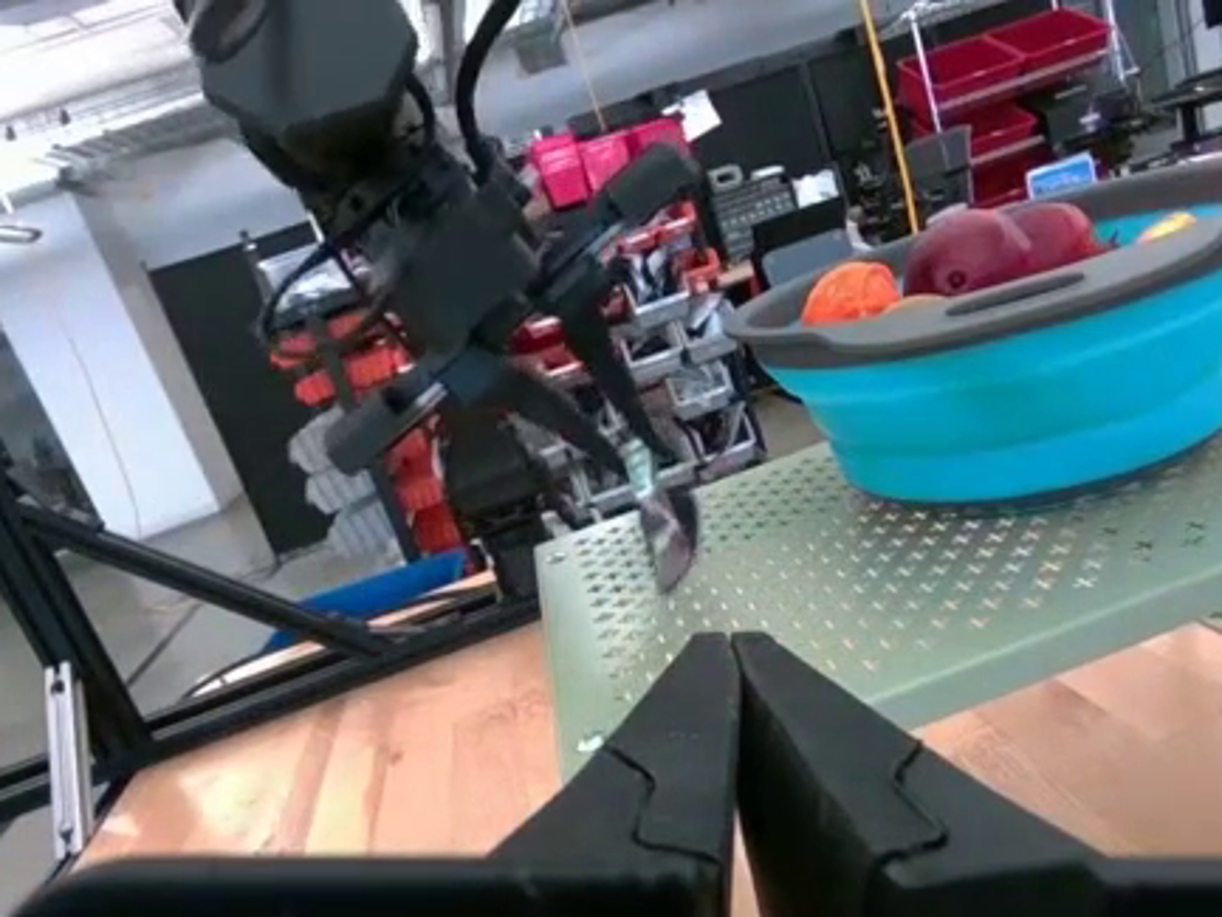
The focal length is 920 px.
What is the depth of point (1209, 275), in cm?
24.1
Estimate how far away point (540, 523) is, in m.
0.786
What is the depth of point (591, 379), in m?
0.382
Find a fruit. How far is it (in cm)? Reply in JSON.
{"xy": [975, 249], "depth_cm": 31.7}
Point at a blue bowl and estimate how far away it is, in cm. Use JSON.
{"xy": [1011, 393], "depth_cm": 26.1}
